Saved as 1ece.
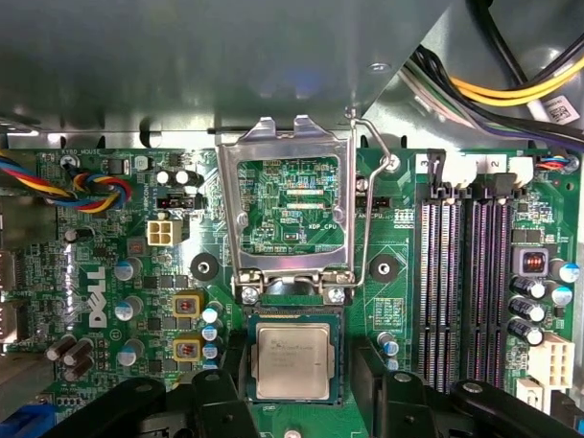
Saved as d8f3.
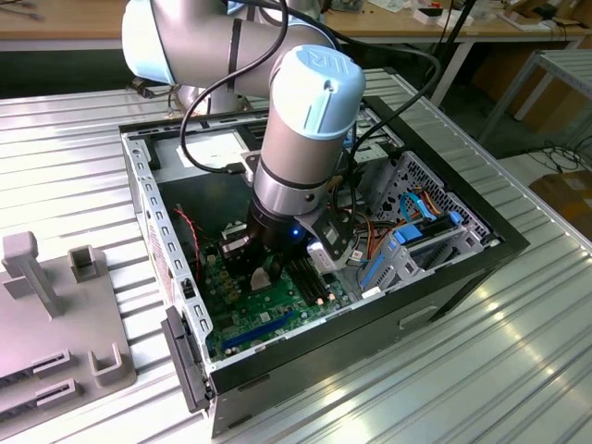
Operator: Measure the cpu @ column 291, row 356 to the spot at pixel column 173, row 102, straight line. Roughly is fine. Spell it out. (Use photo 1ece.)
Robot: ten centimetres
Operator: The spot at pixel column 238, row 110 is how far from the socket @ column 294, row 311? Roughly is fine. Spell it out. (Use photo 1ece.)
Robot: eight centimetres
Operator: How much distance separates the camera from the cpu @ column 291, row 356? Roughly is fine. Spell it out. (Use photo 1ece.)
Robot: fifteen centimetres
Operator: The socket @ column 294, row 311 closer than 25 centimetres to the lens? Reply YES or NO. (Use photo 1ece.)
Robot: YES
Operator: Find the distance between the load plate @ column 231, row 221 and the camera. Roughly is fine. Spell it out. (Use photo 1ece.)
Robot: fourteen centimetres
